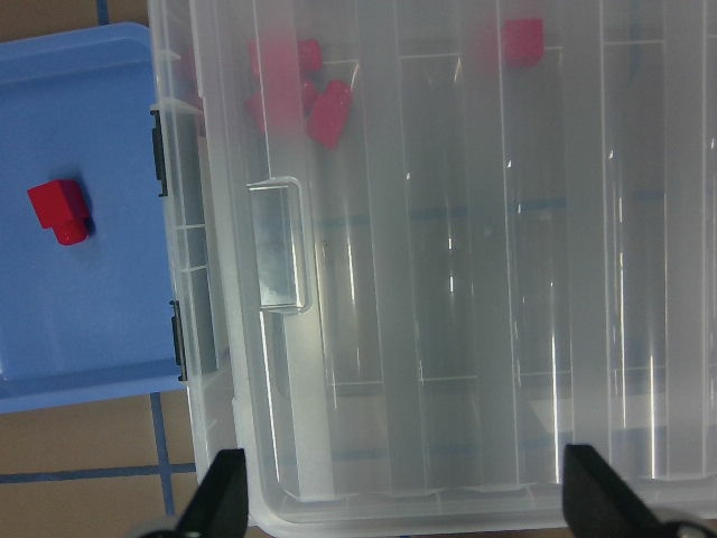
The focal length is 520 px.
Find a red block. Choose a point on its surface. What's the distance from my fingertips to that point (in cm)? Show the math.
Where the fingertips would meet: pixel (401, 457), depth ≈ 16.0 cm
Red block: pixel (57, 209), depth ≈ 46.6 cm
Forward = object depth - fingertip depth = 46.6 - 16.0 = 30.6 cm
Right of the fingertips ≈ -28.5 cm
Down from the fingertips ≈ -11.3 cm
Distance = √(forward² + right² + down²) = √(30.6² + (-28.5)² + (-11.3)²) = 43.3 cm
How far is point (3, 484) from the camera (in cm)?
53.5
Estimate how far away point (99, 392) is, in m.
0.491
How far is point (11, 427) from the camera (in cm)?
52.6
